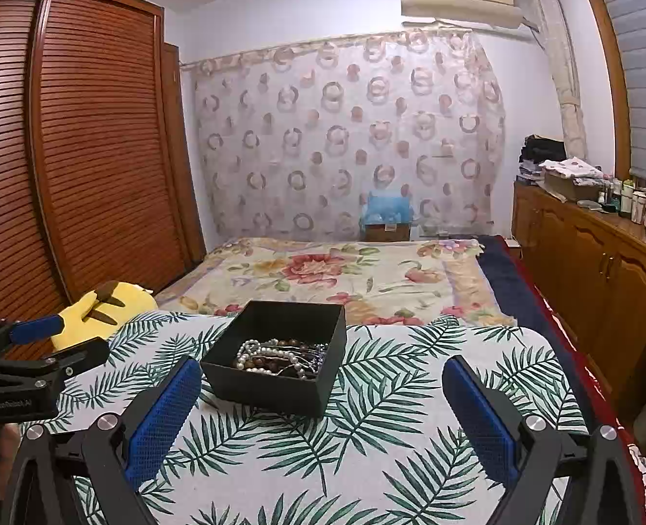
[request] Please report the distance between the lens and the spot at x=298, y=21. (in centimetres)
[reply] 168.3 cm
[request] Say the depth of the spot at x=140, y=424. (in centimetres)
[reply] 6.6 cm
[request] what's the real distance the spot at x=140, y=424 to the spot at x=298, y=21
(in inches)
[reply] 96.6 in
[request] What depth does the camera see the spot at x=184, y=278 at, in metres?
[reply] 1.232 m
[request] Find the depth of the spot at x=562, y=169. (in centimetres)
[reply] 118.0 cm
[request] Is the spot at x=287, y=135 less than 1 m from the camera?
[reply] Nope
